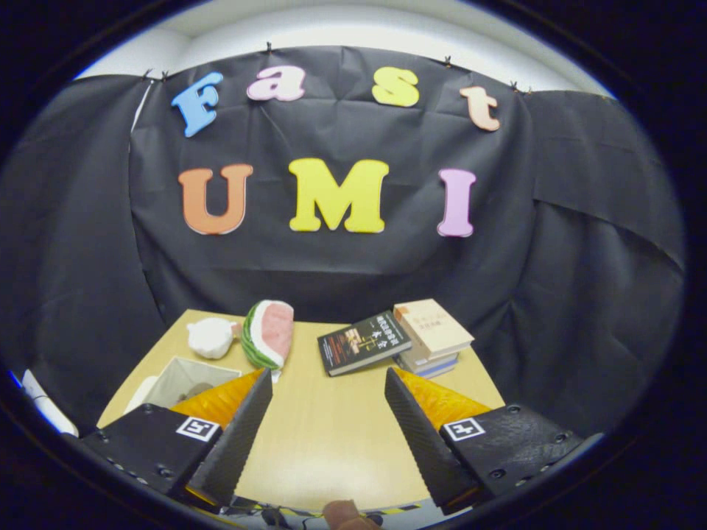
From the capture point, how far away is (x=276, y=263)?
0.897 meters

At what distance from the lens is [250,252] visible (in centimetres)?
87.3

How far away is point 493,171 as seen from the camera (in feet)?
2.701

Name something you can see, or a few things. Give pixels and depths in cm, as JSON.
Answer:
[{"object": "dark book", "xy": [364, 341], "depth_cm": 66.2}, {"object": "storage box", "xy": [183, 380], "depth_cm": 41.2}]

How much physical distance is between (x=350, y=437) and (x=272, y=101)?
4.173 feet

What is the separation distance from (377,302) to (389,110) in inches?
35.92

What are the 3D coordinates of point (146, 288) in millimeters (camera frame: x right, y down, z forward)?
(-1007, 129, 825)

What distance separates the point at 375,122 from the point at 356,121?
0.074 meters

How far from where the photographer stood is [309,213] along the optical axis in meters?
0.849

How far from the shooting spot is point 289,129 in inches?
28.77

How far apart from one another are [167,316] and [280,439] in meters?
0.989

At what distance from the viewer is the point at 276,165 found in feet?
2.558

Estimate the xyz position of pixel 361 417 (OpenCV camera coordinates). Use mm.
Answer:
(27, 432, 473)

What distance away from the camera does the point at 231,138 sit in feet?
2.334

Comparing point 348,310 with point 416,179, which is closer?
point 416,179

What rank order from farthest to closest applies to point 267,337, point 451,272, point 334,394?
point 451,272, point 267,337, point 334,394

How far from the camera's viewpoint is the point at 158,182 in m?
0.694

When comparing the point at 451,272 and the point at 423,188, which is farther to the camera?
the point at 451,272
